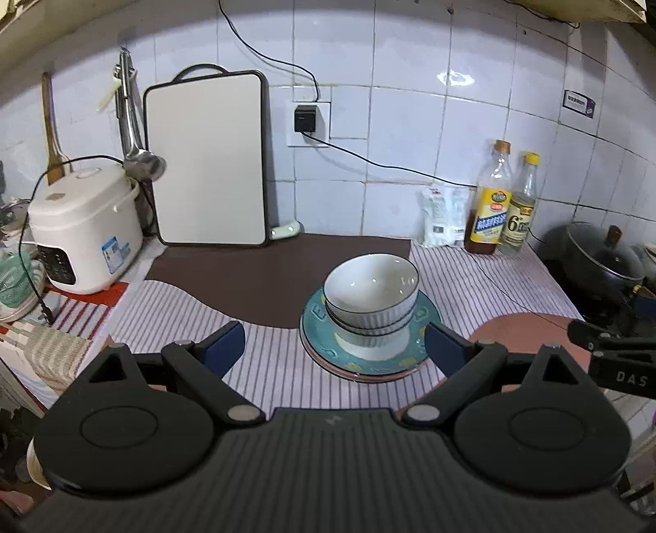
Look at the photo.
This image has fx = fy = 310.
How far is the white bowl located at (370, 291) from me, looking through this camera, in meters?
0.390 m.
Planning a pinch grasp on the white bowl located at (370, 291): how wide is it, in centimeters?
11.6 cm.
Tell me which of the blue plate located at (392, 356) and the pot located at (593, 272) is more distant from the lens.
The pot.
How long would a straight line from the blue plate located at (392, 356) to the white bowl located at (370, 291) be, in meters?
0.098 m.
